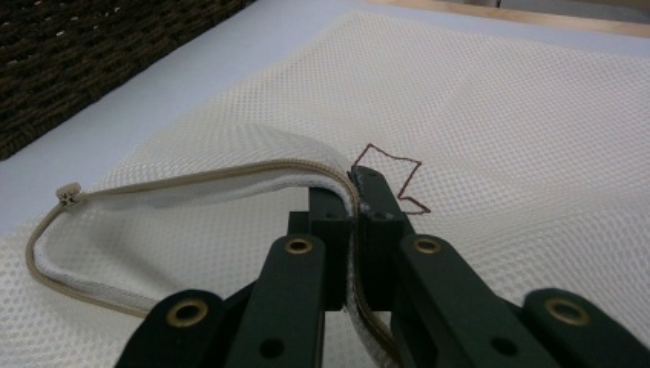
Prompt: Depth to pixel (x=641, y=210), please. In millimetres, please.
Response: 156 mm

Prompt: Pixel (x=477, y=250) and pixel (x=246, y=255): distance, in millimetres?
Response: 105 mm

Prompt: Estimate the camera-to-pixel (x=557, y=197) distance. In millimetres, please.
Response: 170 mm

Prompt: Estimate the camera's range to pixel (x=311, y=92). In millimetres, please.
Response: 254 mm

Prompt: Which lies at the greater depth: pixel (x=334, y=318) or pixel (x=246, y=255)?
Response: pixel (x=246, y=255)

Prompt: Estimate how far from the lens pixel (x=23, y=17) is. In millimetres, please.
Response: 221 mm

